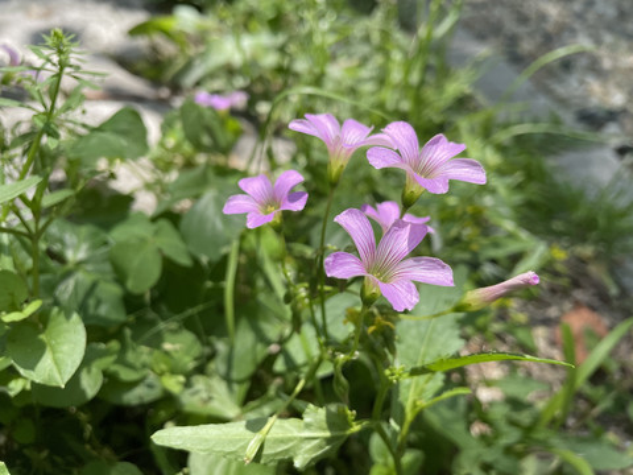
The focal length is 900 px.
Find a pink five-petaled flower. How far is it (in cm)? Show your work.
Pixel: (387, 260)
Endpoints: (334, 219), (451, 285)
Size in the image = sqrt((451 - 334)**2 + (285 - 219)**2) = 134 px
Actual size ~ 2.0 cm
Distance = focal length * actual size / size in the image = 900 * 2.0 / 134 = 13.4 cm
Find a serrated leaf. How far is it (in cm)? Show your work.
Pixel: (276, 442)
Endpoints: (157, 442), (358, 429)
Size in the image = sqrt((358 - 157)**2 + (442 - 429)**2) = 201 px
Actual size ~ 3.2 cm
Distance = focal length * actual size / size in the image = 900 * 3.2 / 201 = 14.3 cm
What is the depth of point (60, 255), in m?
0.186
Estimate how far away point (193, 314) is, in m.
0.191
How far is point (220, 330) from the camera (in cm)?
19.1
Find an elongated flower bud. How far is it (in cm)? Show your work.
Pixel: (495, 292)
Endpoints: (455, 308), (537, 276)
Size in the image = sqrt((537 - 455)**2 + (308 - 276)**2) = 88 px
Actual size ~ 1.4 cm
Distance = focal length * actual size / size in the image = 900 * 1.4 / 88 = 14.3 cm
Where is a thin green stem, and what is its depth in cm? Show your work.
Pixel: (322, 259)
Endpoints: (326, 339), (331, 186)
Size in the image = sqrt((331 - 326)**2 + (339 - 186)**2) = 153 px
Actual size ~ 2.5 cm
Distance = focal length * actual size / size in the image = 900 * 2.5 / 153 = 14.7 cm
